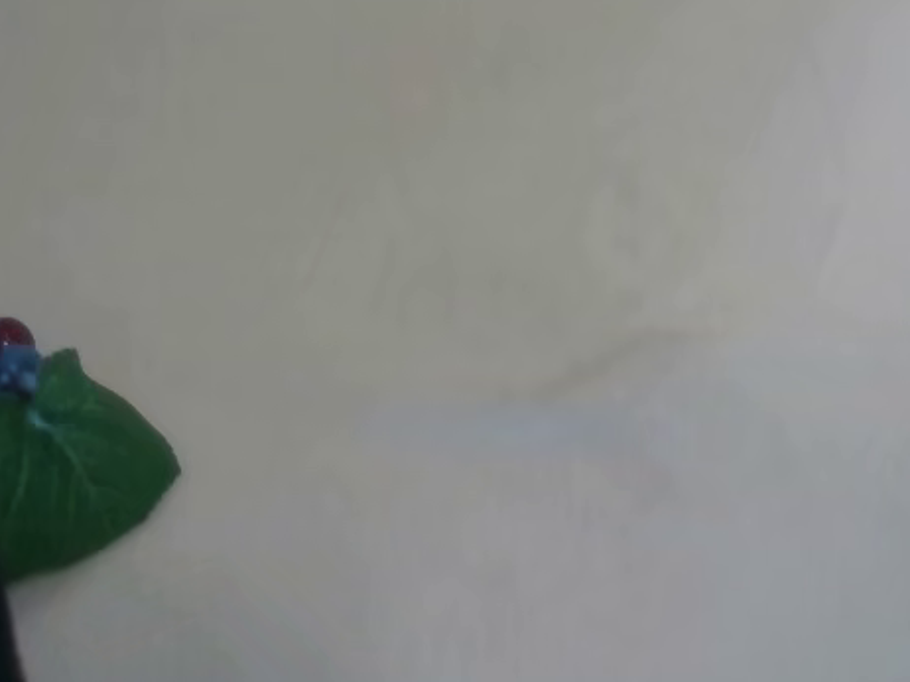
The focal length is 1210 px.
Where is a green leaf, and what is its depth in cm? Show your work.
Location: (62, 464)
Endpoints: (4, 394), (109, 545)
Size in pixels = √((109 − 4)² + (545 − 394)²) = 184 px
Real size ≈ 5.4 cm
Depth = focal length × real size ÷ size in pixels = 1210 × 5.4 ÷ 184 = 35.5 cm
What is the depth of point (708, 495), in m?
0.396
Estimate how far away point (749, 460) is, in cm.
40.4
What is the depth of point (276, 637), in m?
0.361
